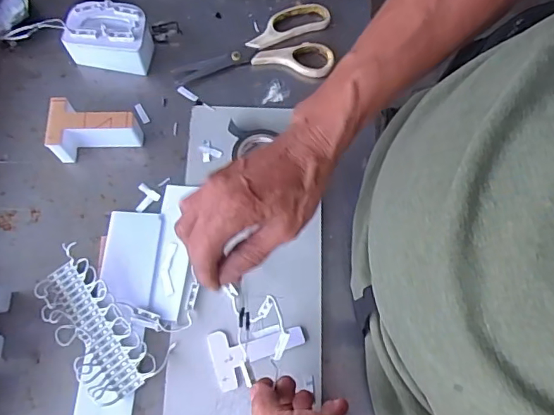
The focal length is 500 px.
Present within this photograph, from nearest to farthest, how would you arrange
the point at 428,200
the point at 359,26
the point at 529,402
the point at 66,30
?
the point at 529,402, the point at 428,200, the point at 66,30, the point at 359,26

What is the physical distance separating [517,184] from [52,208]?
42.9 centimetres

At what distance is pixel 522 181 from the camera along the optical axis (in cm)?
24.5

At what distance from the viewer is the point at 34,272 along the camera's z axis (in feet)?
1.565

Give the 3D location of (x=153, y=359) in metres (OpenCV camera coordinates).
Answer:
(-0.110, 0.136, 0.442)

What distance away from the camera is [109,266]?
1.544 feet

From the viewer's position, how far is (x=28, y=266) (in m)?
0.479

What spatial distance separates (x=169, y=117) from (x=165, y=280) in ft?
0.586

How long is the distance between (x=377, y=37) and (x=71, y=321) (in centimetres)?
35.7

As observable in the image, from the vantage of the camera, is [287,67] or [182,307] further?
[287,67]

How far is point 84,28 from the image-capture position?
1.696ft

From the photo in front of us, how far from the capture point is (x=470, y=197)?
0.253m

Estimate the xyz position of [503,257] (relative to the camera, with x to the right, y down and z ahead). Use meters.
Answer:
(0.113, 0.025, 0.246)

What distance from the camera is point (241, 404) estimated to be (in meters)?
0.435

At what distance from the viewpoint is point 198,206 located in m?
0.366

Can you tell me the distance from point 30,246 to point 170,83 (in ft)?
0.733

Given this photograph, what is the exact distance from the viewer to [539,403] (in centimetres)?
23.4

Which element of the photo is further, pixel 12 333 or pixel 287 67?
pixel 287 67

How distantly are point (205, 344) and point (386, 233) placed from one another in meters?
0.218

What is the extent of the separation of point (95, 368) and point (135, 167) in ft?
0.657

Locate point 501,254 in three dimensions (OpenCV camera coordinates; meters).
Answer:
(0.112, 0.023, 0.247)

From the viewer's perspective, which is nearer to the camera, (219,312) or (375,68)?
(375,68)

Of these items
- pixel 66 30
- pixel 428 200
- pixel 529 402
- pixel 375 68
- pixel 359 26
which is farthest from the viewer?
pixel 359 26
